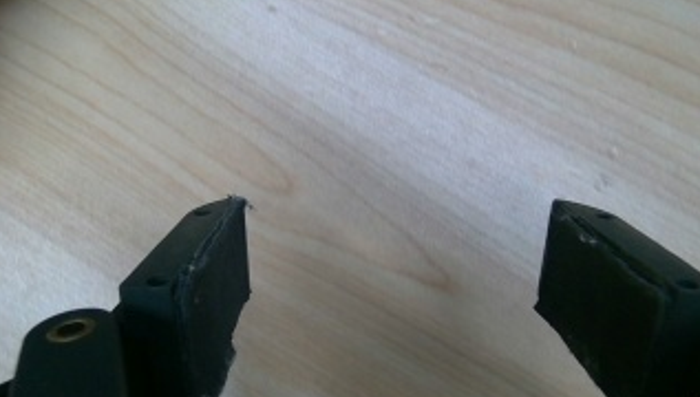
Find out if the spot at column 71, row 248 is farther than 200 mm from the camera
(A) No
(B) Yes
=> (A) No
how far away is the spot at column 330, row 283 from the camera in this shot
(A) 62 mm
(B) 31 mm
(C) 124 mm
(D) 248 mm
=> (C) 124 mm
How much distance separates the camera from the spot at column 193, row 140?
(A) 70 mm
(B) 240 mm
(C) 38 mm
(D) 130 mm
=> (D) 130 mm
